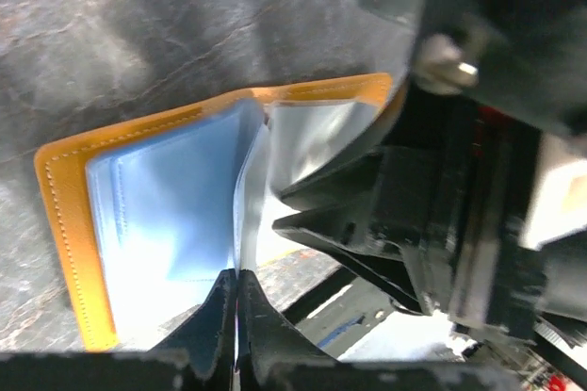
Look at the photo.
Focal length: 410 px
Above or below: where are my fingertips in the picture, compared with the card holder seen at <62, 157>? Below.
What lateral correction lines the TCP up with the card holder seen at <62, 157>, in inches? 2.3 inches to the left.
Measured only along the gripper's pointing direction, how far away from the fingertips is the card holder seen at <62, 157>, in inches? Around 0.9 inches.
